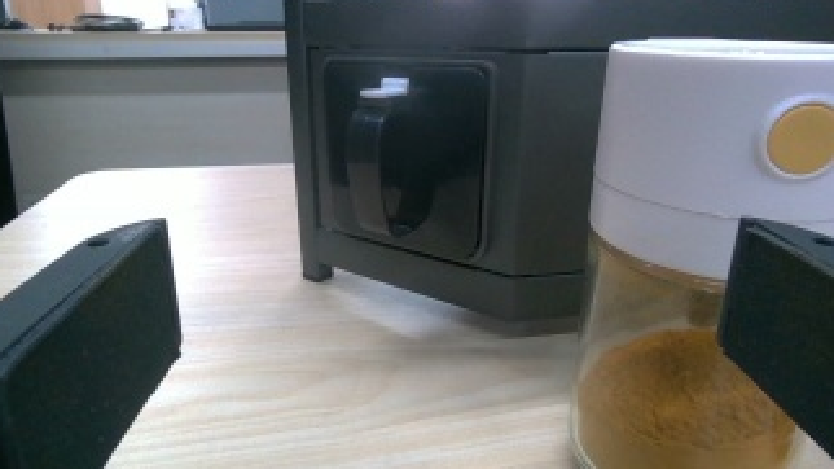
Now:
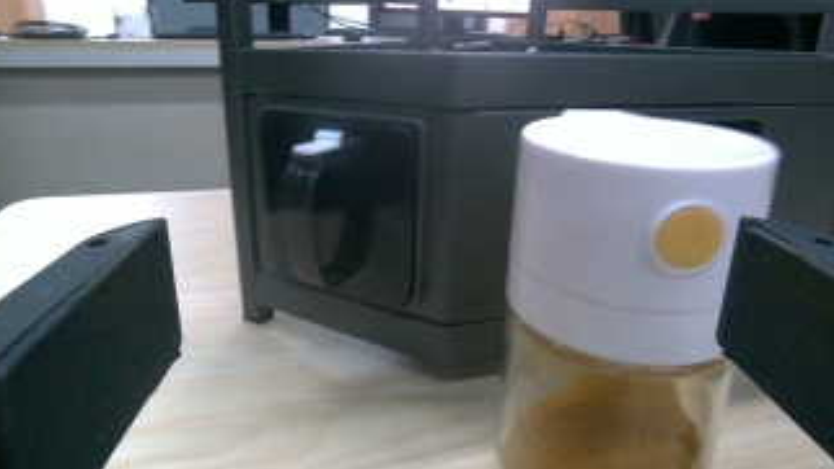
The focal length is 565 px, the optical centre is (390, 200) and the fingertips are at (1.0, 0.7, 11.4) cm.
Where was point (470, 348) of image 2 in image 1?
[539, 302]
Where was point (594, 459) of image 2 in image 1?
[682, 399]
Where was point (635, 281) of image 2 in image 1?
[743, 188]
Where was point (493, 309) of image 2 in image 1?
[563, 262]
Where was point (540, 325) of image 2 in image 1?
[628, 246]
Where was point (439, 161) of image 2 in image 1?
[509, 105]
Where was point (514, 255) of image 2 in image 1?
[598, 176]
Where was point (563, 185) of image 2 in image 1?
[660, 89]
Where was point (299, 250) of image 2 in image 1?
[364, 198]
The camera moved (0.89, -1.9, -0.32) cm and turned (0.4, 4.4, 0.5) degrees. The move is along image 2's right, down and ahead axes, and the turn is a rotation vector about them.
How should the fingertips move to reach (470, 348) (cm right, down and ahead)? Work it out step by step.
Match in image 1: (539, 302)
Lens distortion: small
With the camera's turn undone = (539, 302) rotated by (-0.4, -4.4, -0.5) degrees = (494, 303)
Disparity in y = 303 - 348 = -45 px
Pixels from centre = 303 - 200 = 103 px
Depth = (focal length × move down - pixels from centre × move ahead) / disparity = (565 × (-1.9) - 103 × (-0.32)) / (-45) = (-1073.5 - (-32.96)) / (-45) = -1040.54 / (-45) = 23.1 cm
Right of the camera = (x - centre x) × depth / focal length = (470 - 390) × 23.1 / 565 = 3.3 cm
Down from the camera = (y - centre y) × depth / focal length = (348 - 200) × 23.1 / 565 = 6.1 cm
From the fingertips = (right, down, depth) - fingertips = (3.3, 6.1, 23.1) - (1.0, 0.7, 11.4) = (2.3, 5.4, 11.7) cm
Between the fingers? no
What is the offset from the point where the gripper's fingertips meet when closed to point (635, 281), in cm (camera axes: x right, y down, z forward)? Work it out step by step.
Match in image 1: (743, 188)
Lens distortion: small
With the camera's turn undone = (743, 188) rotated by (-0.4, -4.4, -0.5) degrees = (685, 190)
Disparity in y = 190 - 281 = -91 px
Pixels from centre = 190 - 200 = -10 px
Depth = (focal length × move down - pixels from centre × move ahead) / disparity = (565 × (-1.9) - (-10) × (-0.32)) / (-91) = (-1073.5 - 3.2) / (-91) = -1076.7 / (-91) = 11.8 cm
Right of the camera = (x - centre x) × depth / focal length = (635 - 390) × 11.8 / 565 = 5.1 cm
Down from the camera = (y - centre y) × depth / focal length = (281 - 200) × 11.8 / 565 = 1.7 cm
From the fingertips = (right, down, depth) - fingertips = (5.1, 1.7, 11.8) - (1.0, 0.7, 11.4) = (4.1, 1.0, 0.4) cm
Between the fingers? maybe
